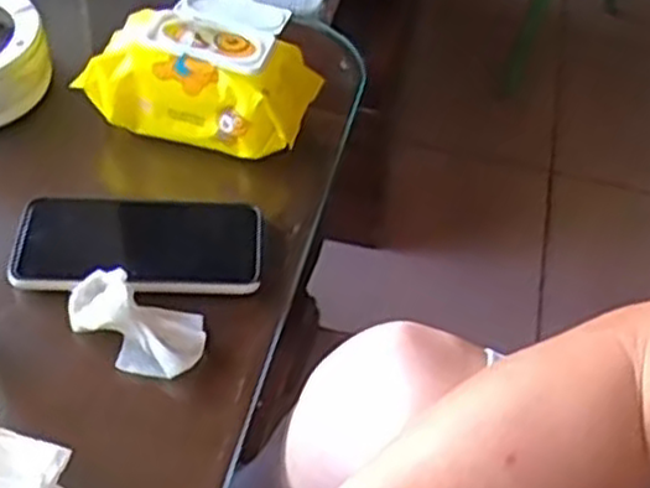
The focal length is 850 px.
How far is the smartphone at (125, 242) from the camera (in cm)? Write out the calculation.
Edges: (14, 243), (263, 250)
True size across the view: about 17.1 cm
Size in pixels = sqrt((263 - 14)^2 + (250 - 243)^2) = 249 px
Distance = focal length * true size / size in pixels = 850 * 17.1 / 249 = 58.4 cm
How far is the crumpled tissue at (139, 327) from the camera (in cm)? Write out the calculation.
Edges: (71, 291), (197, 364)
True size across the view: about 9.2 cm
Size in pixels = sqrt((197 - 71)^2 + (364 - 291)^2) = 146 px
Distance = focal length * true size / size in pixels = 850 * 9.2 / 146 = 53.6 cm
